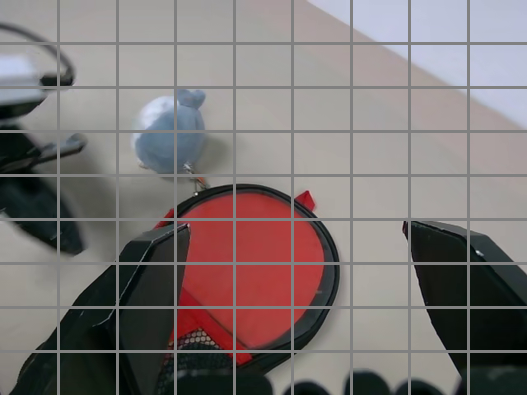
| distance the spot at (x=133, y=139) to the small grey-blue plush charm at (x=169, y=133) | 0.034 m |
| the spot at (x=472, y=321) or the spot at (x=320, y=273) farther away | The spot at (x=320, y=273) |
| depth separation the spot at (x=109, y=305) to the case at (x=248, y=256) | 0.233 m |
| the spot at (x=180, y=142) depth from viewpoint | 0.311 m |
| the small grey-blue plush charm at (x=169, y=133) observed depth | 0.302 m |
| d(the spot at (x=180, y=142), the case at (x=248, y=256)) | 0.126 m |
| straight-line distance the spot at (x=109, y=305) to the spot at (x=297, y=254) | 0.251 m |
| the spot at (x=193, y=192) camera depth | 0.336 m |
